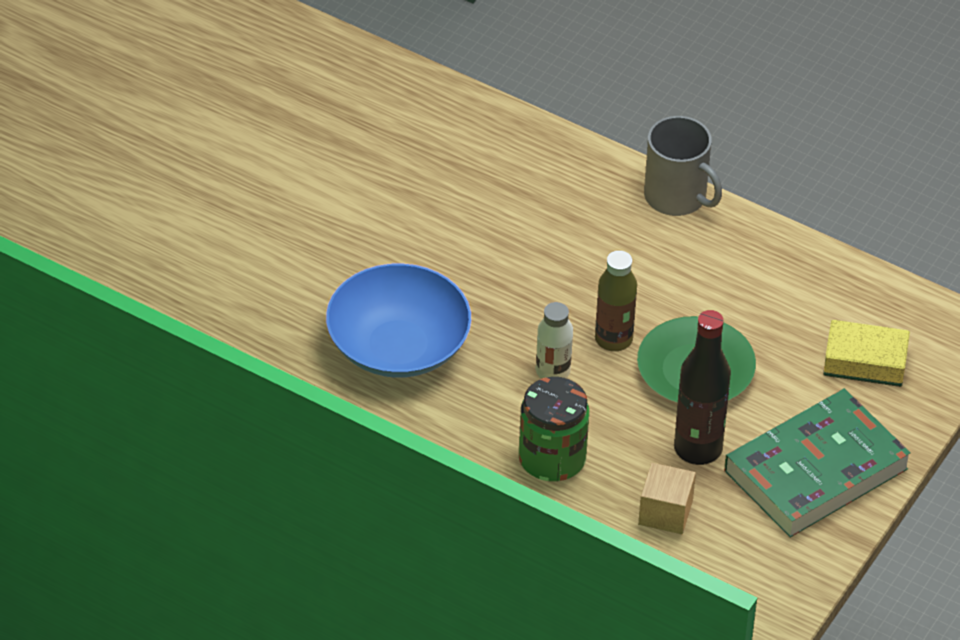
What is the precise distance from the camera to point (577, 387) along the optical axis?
16.175 feet

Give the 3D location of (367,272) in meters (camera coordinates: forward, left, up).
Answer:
(5.128, 0.140, 0.059)

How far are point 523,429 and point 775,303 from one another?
42.8 centimetres

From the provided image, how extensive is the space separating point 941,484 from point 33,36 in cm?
159.6

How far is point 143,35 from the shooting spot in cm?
546.6

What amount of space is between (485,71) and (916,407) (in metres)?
1.83

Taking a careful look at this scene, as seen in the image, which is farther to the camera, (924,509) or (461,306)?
(924,509)

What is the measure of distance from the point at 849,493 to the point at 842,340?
22.8cm

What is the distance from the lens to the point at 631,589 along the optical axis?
455.9 centimetres

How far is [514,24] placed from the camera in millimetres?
6818

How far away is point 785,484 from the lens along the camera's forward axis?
4939 millimetres

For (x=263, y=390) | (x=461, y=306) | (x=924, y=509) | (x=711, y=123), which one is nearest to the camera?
(x=263, y=390)

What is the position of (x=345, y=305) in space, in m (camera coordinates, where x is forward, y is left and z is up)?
(5.117, 0.166, 0.018)

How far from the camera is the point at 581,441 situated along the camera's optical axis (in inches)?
194.28

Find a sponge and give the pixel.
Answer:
(866, 353)

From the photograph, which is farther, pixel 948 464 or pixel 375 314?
pixel 948 464

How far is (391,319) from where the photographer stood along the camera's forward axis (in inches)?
202.20

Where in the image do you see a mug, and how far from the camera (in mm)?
(679, 167), 5205 mm

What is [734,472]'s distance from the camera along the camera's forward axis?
497.5cm
